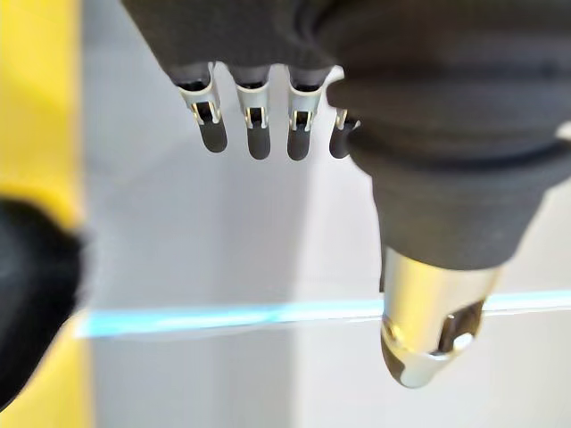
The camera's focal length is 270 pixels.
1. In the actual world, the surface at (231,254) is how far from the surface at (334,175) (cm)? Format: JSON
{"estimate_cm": 26.6}
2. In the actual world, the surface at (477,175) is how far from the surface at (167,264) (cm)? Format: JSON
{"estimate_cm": 54.4}
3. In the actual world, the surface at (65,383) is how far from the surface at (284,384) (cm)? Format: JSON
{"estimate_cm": 45.2}
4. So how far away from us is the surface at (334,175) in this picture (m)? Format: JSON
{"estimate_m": 0.560}
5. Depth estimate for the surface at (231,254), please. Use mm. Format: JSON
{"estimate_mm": 540}
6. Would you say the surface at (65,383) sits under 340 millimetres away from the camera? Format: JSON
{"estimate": true}
